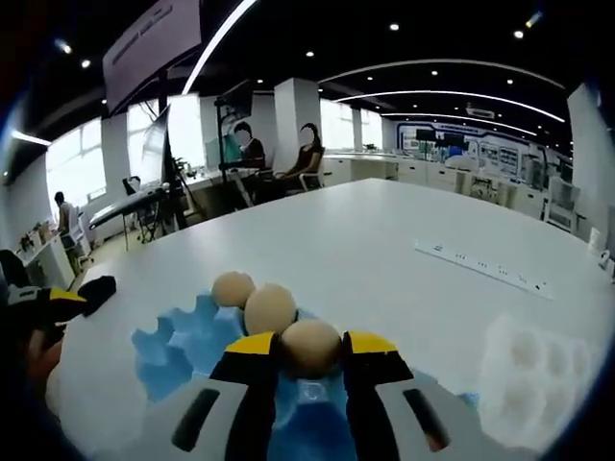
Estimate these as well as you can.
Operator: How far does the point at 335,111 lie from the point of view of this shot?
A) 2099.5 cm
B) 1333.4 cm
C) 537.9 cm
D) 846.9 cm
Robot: C
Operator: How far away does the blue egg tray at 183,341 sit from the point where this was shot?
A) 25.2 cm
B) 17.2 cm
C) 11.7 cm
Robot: C
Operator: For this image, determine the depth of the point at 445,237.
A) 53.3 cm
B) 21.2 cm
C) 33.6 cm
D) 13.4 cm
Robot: C
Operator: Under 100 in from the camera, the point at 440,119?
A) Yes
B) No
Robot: B
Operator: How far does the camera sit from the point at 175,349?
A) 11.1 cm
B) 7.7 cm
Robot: A
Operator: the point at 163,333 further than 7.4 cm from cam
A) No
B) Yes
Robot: B
